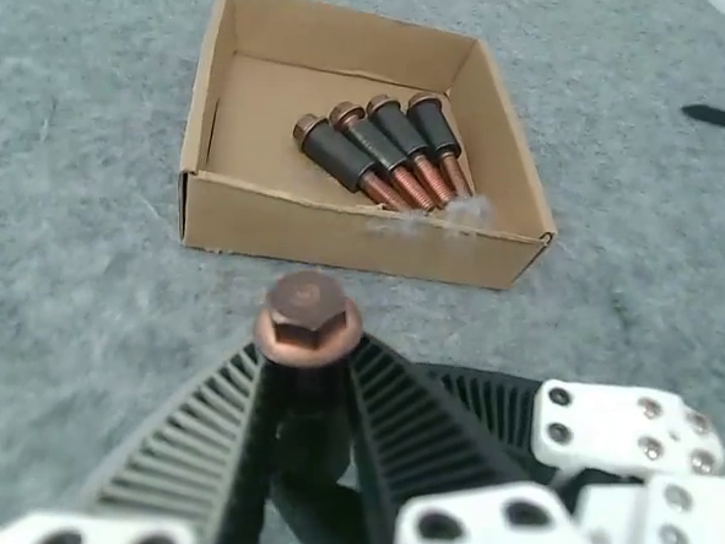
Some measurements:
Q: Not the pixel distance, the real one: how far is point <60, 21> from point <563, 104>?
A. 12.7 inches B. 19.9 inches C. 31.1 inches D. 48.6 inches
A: A
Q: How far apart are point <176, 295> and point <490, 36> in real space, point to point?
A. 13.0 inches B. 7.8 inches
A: A
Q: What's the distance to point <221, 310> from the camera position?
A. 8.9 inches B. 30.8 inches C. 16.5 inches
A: A
